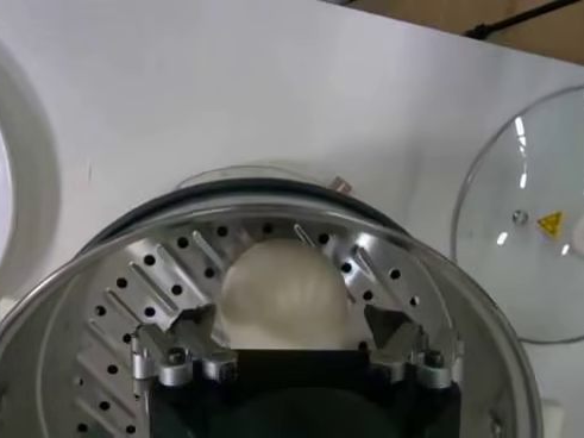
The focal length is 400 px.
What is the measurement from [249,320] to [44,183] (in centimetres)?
25.4

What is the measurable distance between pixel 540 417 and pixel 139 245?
24.0 centimetres

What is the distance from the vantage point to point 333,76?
1.228 feet

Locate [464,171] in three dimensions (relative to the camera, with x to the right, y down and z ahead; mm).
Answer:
(178, -49, 418)

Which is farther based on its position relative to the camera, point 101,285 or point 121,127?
point 121,127

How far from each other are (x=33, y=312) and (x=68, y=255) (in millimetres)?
165

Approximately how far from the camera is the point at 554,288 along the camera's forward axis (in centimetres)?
46.2

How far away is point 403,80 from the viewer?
15.21 inches

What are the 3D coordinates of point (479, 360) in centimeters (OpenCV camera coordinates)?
(11.5, 8.7, 24.6)

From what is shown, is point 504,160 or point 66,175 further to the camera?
point 504,160

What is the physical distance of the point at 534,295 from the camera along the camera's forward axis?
46.0cm

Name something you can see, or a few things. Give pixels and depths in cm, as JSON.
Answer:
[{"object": "baozi", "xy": [283, 293], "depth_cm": 22.9}]

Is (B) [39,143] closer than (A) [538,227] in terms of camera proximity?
Yes

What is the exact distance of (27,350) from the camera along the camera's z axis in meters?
0.211

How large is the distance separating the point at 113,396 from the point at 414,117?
0.354 meters

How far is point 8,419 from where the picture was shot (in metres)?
0.205

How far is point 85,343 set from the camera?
0.792ft

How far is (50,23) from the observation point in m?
0.324
